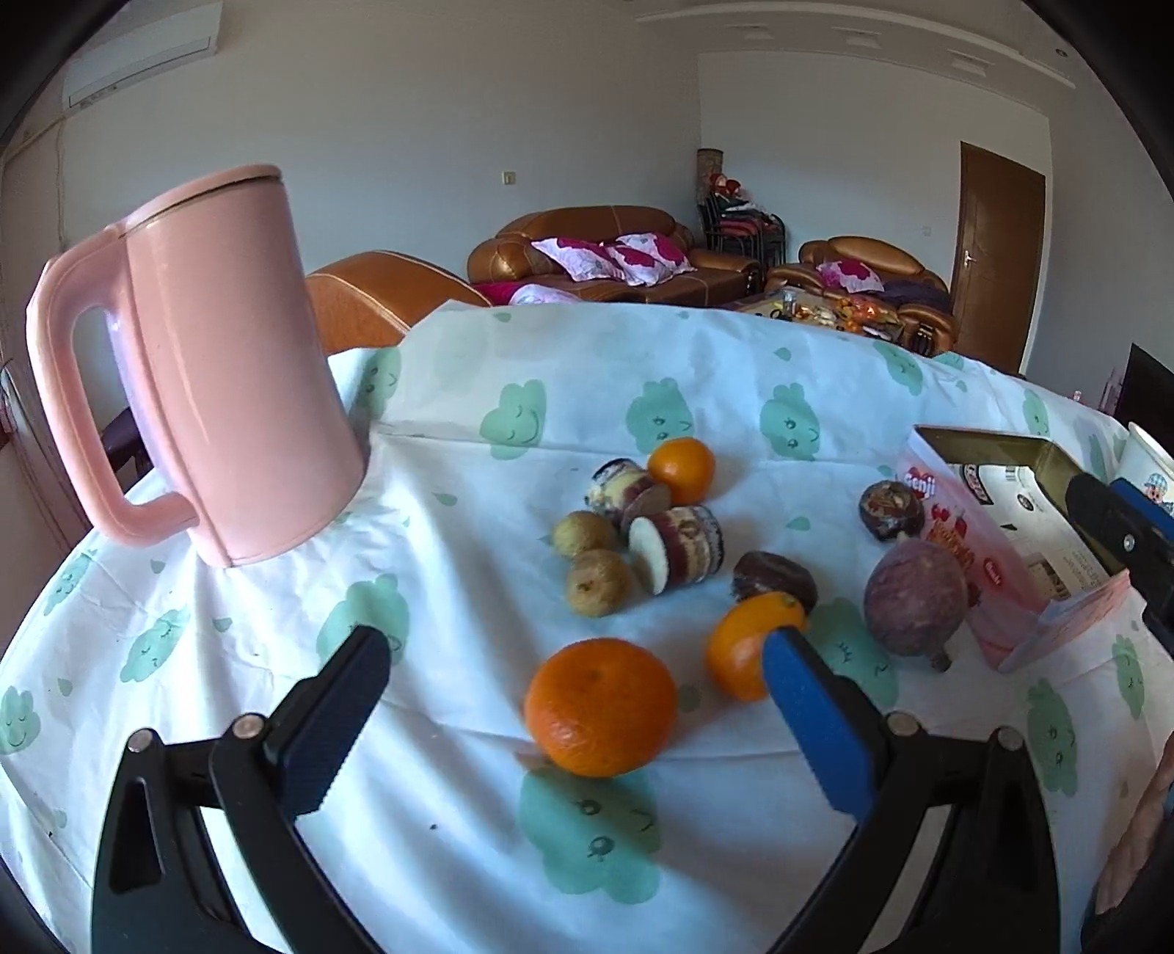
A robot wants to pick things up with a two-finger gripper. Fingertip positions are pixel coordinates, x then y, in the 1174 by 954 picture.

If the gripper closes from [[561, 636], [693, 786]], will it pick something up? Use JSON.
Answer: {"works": true}

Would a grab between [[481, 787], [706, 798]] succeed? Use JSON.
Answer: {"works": false, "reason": "slips"}

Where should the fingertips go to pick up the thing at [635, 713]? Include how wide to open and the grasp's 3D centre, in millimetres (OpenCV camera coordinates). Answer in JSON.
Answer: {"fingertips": [[498, 710], [703, 722]], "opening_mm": 69, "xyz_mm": [9, 72, 136]}

